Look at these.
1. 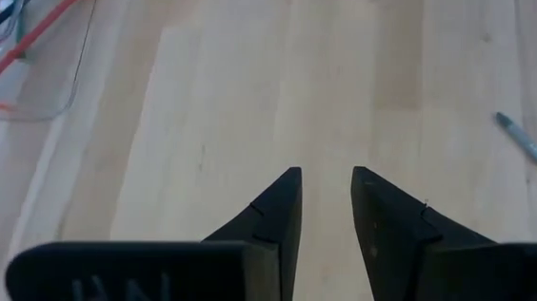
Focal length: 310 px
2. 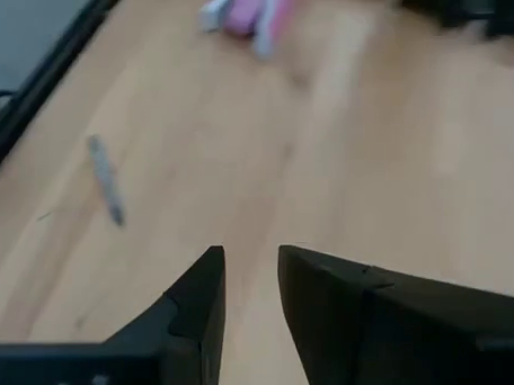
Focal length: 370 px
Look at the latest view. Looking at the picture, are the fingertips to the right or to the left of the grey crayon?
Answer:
Right
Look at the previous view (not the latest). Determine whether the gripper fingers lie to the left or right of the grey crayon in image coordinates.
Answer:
Left
